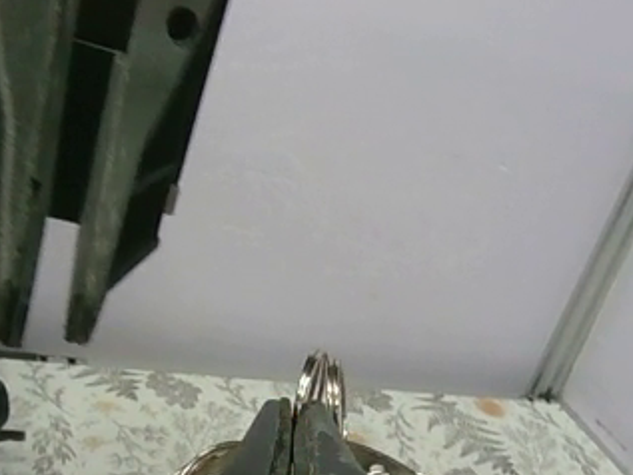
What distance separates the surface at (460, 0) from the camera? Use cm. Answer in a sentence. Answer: In this image, the depth of the surface at (460, 0) is roughly 83.1cm.
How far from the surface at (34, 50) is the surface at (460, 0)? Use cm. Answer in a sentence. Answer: Between the surface at (460, 0) and the surface at (34, 50), the distance is 71.9cm.
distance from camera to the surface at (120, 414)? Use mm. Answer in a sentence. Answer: The surface at (120, 414) appears at a camera distance of 734mm.
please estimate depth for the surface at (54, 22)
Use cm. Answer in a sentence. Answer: The surface at (54, 22) lies at roughly 17.6cm from the camera.
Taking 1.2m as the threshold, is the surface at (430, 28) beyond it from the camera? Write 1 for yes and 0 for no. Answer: 0
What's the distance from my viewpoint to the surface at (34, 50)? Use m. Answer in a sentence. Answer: The surface at (34, 50) is at a depth of 0.172m.
